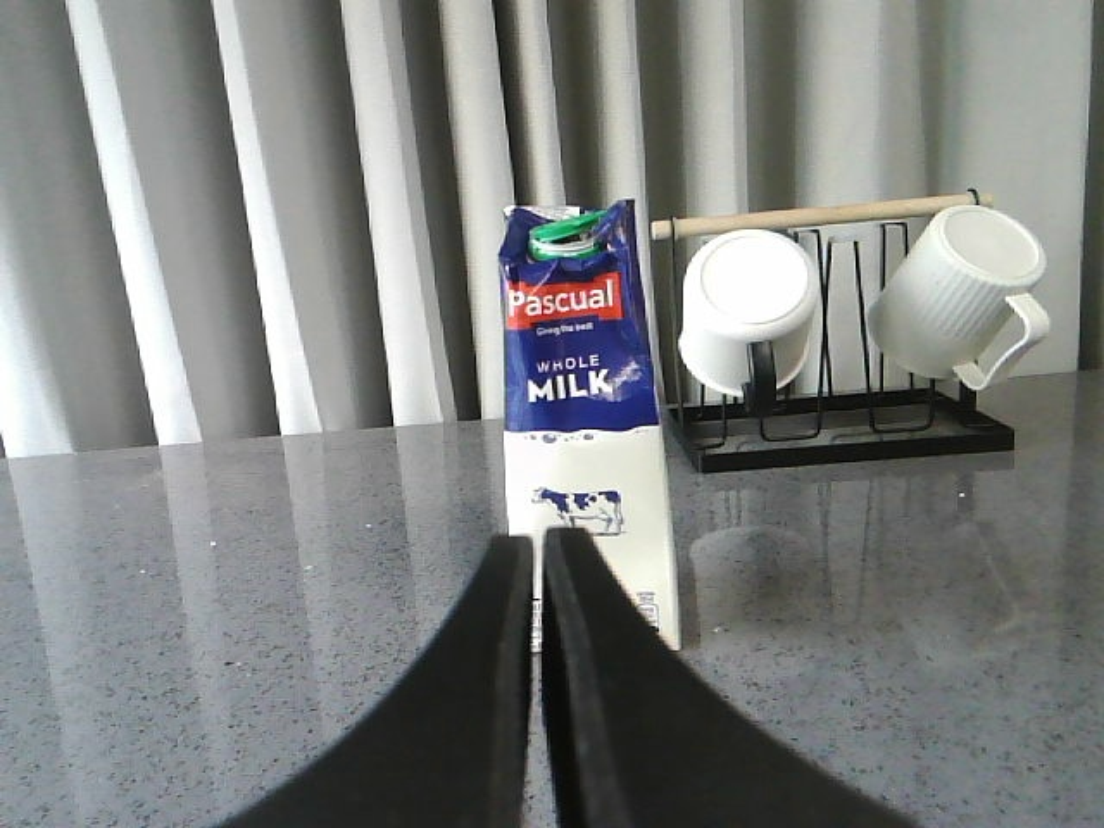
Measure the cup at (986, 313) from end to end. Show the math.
Physical size ~ 9.8 cm
Edges: (907, 257), (1032, 346)
Apparent size = sqrt((1032 - 907)**2 + (346 - 257)**2) = 153 px
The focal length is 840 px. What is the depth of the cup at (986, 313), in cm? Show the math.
Distance = focal length * physical size / apparent size = 840 * 9.8 / 153 = 53.8 cm
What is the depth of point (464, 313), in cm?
80.7
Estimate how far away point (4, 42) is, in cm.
74.5
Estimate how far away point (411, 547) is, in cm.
52.1
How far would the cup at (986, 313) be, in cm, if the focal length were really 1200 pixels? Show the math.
Distance = focal length * physical size / apparent size = 1200 * 9.8 / 153 = 76.9 cm
